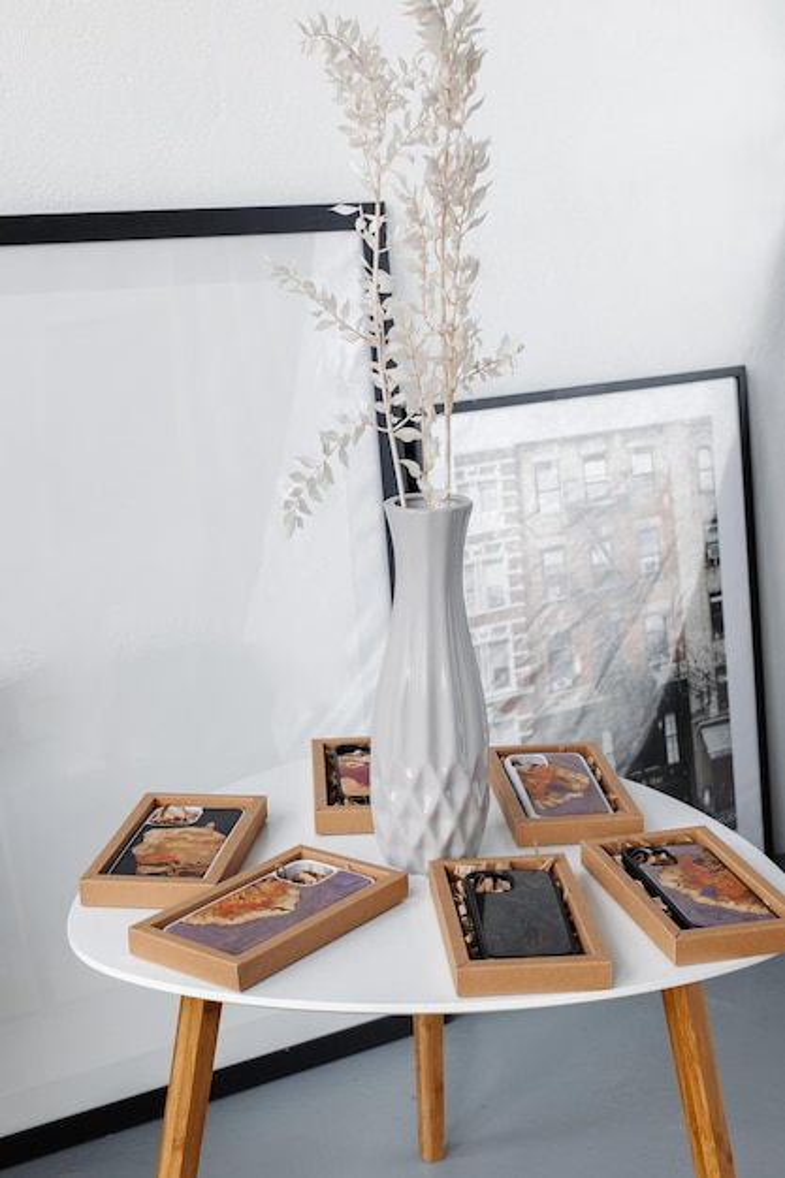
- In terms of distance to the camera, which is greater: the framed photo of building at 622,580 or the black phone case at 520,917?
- The framed photo of building.
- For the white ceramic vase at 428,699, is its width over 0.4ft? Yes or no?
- No.
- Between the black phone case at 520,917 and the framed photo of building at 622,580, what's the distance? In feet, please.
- 3ft.
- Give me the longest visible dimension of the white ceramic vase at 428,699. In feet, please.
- 1ft.
